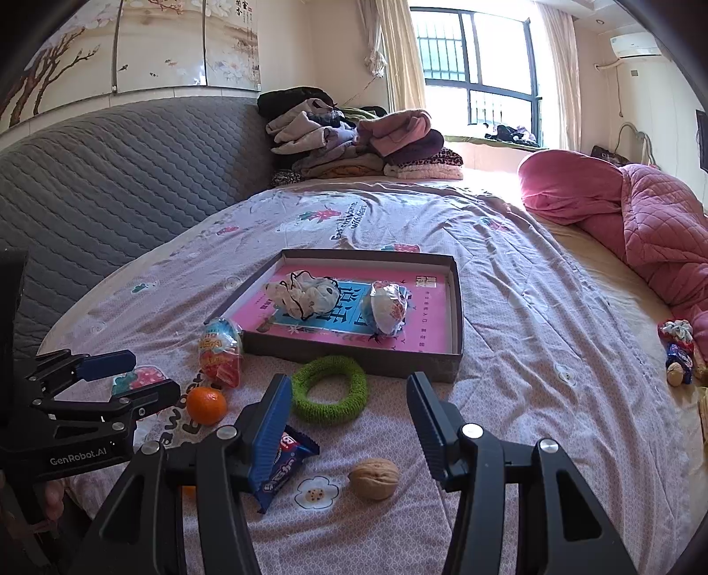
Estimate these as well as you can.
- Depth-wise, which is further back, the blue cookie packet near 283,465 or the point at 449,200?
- The point at 449,200.
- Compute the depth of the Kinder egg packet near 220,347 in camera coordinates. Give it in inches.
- 9.8 in.
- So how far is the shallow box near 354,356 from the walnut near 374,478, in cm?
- 12.4 cm.
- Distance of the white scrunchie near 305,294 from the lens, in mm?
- 317 mm.
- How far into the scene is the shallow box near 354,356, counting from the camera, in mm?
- 260 mm.
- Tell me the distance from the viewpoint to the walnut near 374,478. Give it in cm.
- 15.7 cm.
